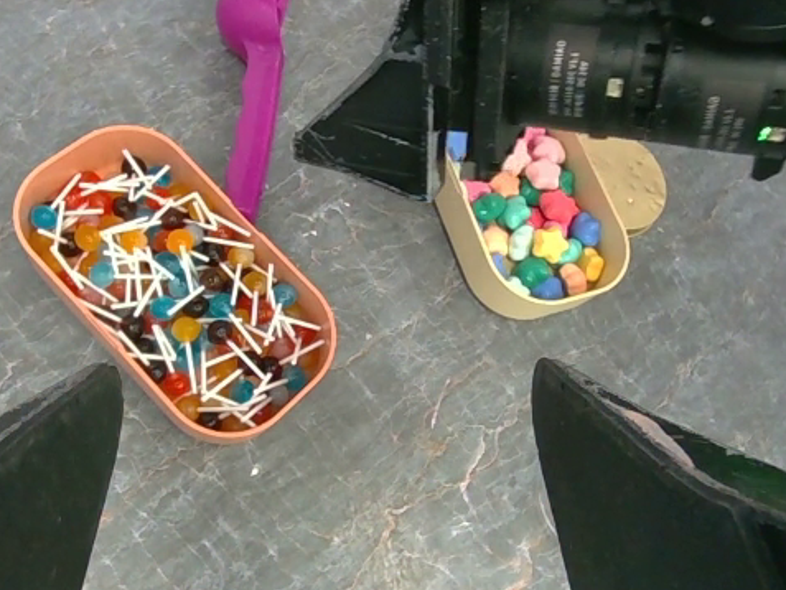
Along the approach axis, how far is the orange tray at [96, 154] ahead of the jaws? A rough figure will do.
about 24 centimeters

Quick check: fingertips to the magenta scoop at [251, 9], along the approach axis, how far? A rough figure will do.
about 33 centimeters

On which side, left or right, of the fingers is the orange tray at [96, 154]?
left

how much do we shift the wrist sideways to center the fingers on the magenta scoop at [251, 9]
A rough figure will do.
5 centimeters to the left

